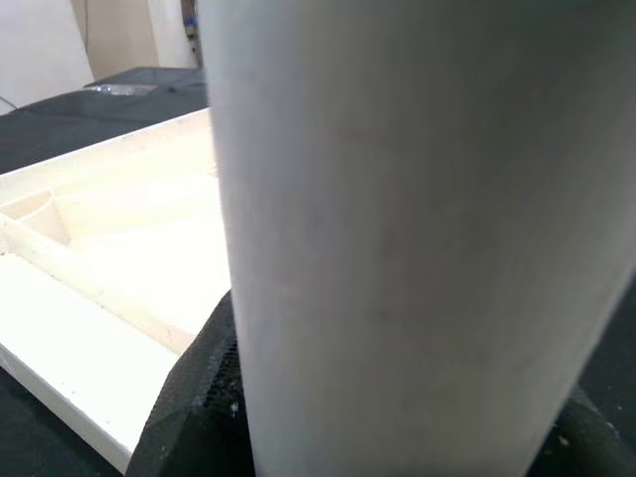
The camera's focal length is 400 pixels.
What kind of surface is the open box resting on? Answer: It is resting on a surface that is black or covered in dark cloth.
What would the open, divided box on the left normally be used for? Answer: It would normally be used for holding and sorting items.
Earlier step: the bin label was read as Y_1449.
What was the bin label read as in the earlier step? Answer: The bin label was read as Y_1449.
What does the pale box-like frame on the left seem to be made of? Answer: It seems to be made of light-coloured wood.
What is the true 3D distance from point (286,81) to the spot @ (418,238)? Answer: 2.1 cm.
